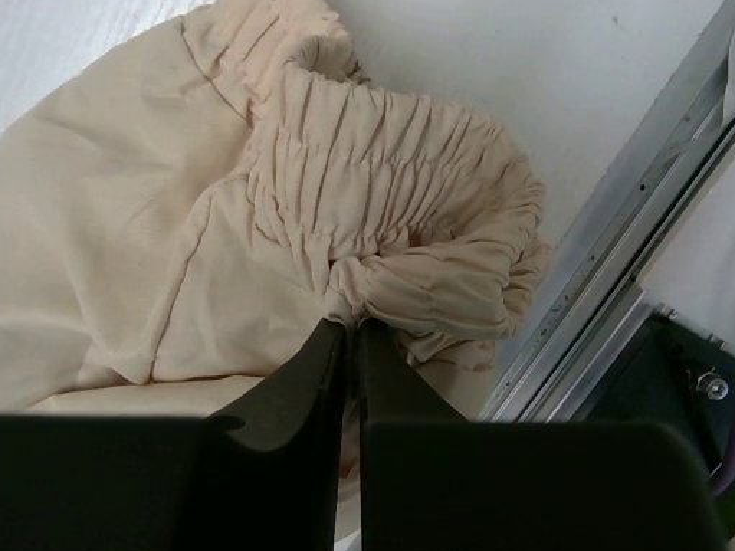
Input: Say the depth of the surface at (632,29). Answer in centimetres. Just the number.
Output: 21.7
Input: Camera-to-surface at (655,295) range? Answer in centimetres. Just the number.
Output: 24.4
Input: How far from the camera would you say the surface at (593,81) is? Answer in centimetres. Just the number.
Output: 22.3
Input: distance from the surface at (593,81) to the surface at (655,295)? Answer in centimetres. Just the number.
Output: 9.6
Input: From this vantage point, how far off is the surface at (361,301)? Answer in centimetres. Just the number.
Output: 13.2
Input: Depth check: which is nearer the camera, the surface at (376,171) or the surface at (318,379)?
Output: surface at (318,379)
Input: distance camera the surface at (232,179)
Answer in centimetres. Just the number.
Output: 16.1
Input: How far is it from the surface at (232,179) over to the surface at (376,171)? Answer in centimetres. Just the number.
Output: 4.8
